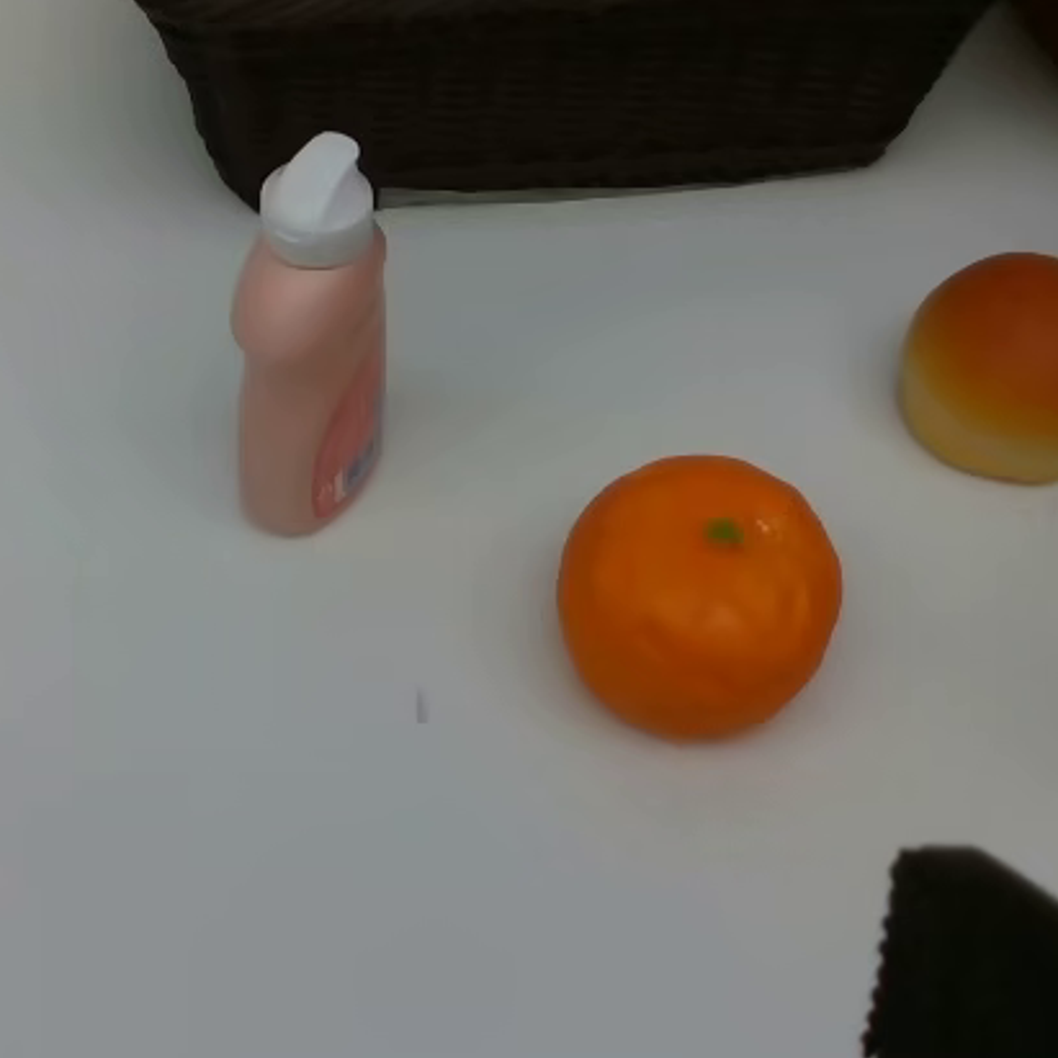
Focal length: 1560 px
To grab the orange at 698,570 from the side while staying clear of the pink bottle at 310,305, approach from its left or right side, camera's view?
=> Right.
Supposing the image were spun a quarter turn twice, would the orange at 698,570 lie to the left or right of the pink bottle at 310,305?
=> Left.
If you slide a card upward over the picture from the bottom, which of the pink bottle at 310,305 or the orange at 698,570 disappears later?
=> The pink bottle.
